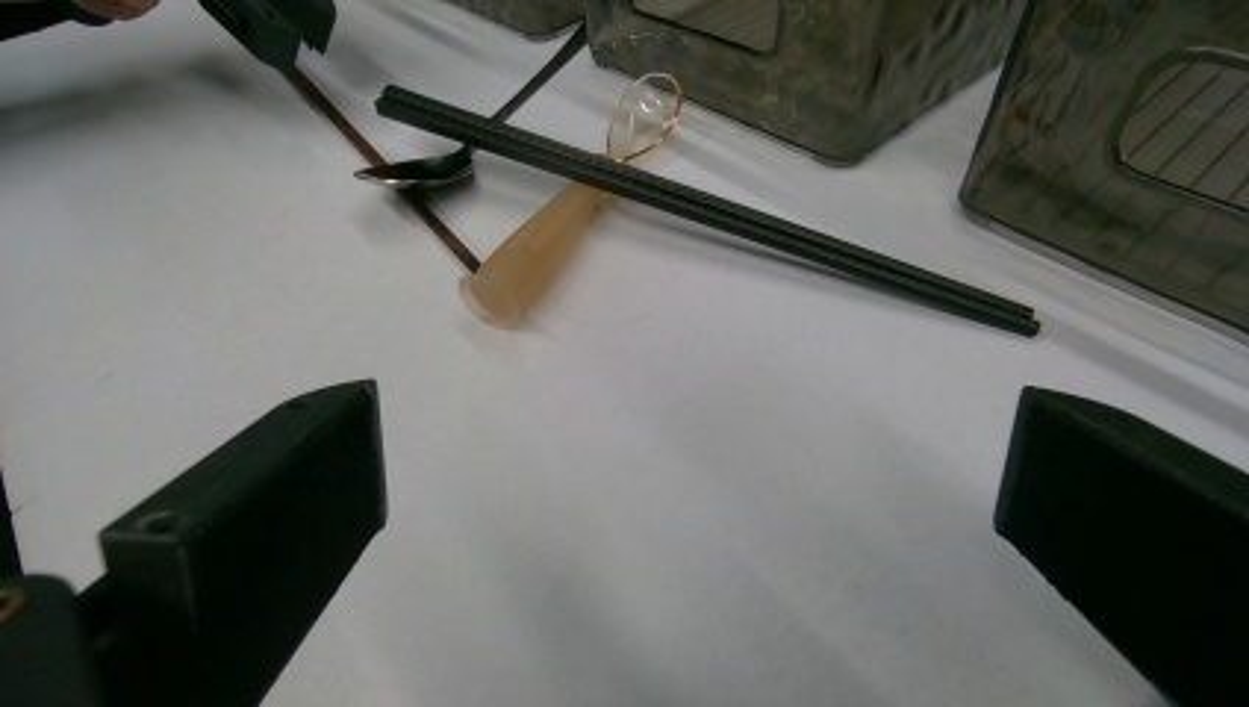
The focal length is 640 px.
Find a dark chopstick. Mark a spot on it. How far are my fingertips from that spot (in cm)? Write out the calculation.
Where the fingertips would meet: pixel (674, 402), depth ≈ 11.2 cm
Dark chopstick: pixel (405, 107), depth ≈ 23.8 cm
Ahead = object depth − fingertip depth = 23.8 − 11.2 = 12.6 cm
Right of the fingertips ≈ -9.0 cm
Down from the fingertips ≈ -10.1 cm
Total distance = √(ahead² + right² + down²) = √(12.6² + (-9.0)² + (-10.1)²) = 18.5 cm
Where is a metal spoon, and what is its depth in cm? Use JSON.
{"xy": [428, 172], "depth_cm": 24.0}
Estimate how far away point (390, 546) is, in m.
0.152
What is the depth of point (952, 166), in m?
0.223
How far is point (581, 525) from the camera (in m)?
0.150
